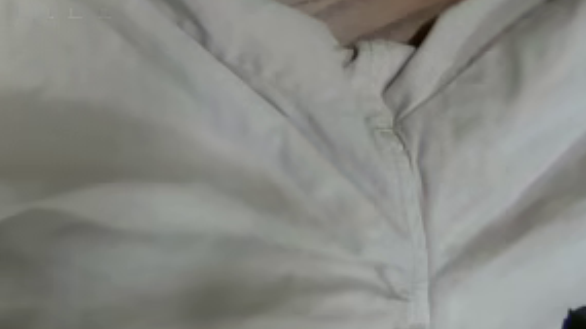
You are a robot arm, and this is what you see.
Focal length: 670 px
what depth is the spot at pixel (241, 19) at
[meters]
0.298
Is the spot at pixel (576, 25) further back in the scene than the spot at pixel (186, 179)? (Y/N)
Y.
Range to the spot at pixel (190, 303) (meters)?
0.291
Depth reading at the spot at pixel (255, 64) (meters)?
0.300
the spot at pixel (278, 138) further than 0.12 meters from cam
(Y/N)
Y.
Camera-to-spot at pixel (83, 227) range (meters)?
0.282
